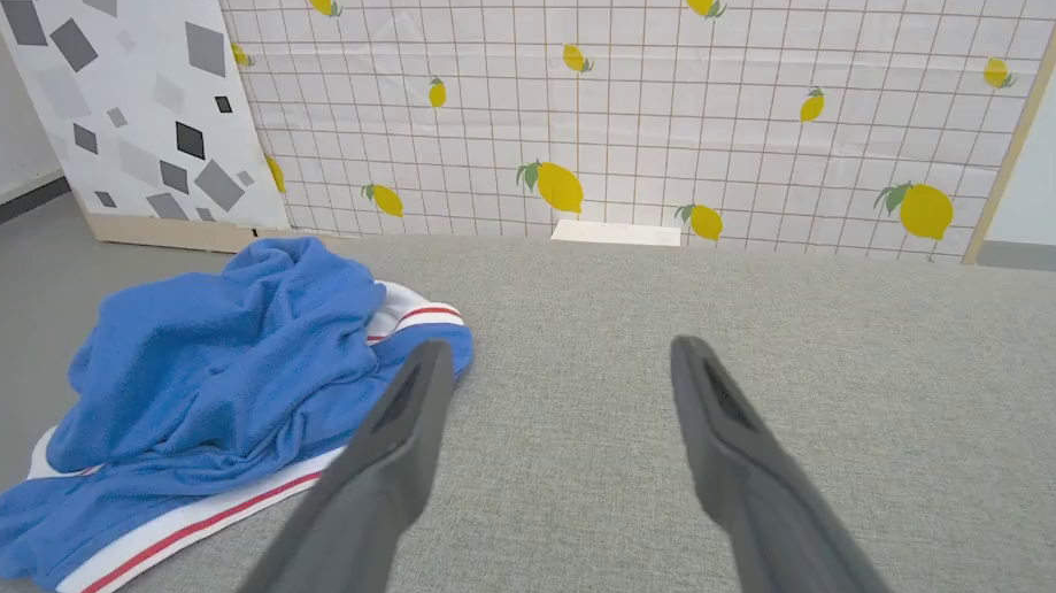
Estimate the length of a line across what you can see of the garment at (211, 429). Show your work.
Physical size ≈ 12.6 cm
Endpoints: (134, 288), (256, 510)
Size in pixels = √((256 − 134)² + (510 − 288)²) = 253 px
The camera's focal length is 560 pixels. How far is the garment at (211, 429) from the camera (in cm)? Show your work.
Depth = focal length × physical size / size in pixels = 560 × 12.6 / 253 = 27.9 cm
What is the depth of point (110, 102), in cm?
107.2
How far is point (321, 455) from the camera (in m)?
0.286
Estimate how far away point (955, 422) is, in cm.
28.2
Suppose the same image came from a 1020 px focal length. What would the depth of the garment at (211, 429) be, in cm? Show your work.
Depth = focal length × physical size / size in pixels = 1020 × 12.6 / 253 = 50.8 cm
